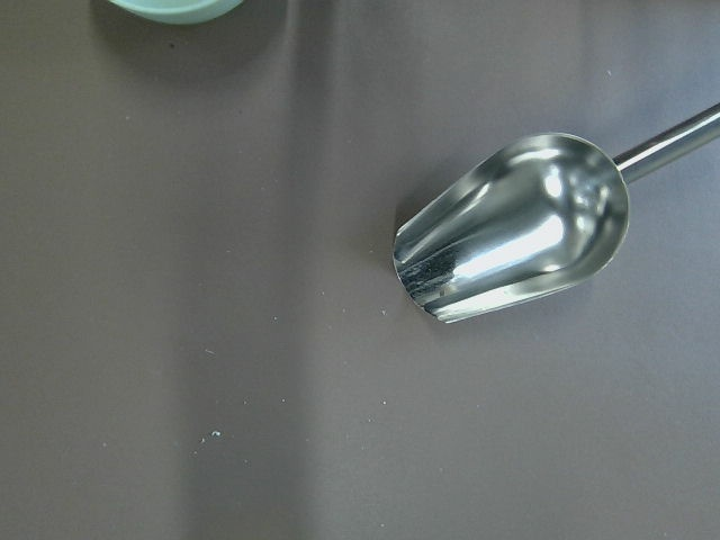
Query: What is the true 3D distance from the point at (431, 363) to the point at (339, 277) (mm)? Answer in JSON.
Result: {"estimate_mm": 87}
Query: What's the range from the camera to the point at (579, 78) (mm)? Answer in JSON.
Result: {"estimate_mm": 355}
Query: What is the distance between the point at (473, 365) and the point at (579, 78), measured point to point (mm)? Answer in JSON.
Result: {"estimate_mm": 209}
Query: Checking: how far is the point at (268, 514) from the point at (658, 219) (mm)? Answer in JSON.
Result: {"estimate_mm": 338}
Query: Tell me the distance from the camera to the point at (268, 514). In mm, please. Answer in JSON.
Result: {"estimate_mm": 362}
